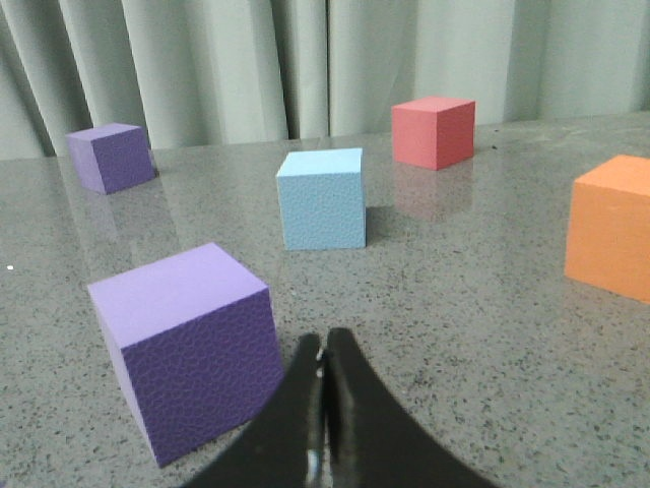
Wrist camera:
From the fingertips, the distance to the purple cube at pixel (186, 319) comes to 9.3 cm.
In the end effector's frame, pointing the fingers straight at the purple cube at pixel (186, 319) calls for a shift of 5.5 cm to the left and 2.8 cm down.
